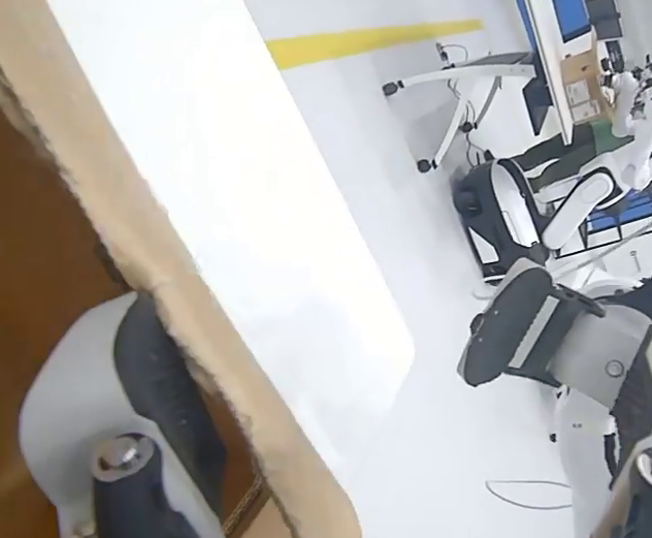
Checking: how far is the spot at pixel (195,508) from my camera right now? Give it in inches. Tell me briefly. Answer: 3.4 inches or so.
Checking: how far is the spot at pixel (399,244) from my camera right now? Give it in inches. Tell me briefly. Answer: 86.5 inches or so.
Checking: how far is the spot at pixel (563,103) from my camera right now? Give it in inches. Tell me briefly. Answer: 80.6 inches or so.
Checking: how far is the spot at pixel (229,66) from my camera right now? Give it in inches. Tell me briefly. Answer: 20.7 inches or so.
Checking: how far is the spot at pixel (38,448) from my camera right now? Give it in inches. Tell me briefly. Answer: 3.5 inches or so.
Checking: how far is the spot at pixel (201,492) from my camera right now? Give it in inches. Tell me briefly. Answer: 3.7 inches or so.
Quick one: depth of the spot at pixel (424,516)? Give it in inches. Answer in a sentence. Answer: I'd say 70.4 inches.
